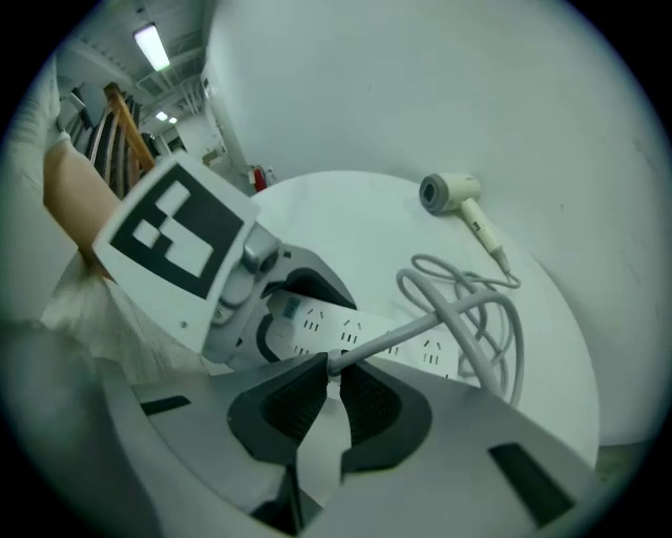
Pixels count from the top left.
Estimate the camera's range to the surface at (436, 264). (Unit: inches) 8.8 in
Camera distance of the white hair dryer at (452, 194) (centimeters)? 23.2 cm
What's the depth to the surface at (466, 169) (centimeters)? 24.3 cm
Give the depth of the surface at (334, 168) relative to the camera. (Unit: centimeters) 59.8 cm
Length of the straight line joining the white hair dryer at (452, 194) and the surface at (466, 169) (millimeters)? 102 mm
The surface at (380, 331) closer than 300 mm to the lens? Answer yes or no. yes
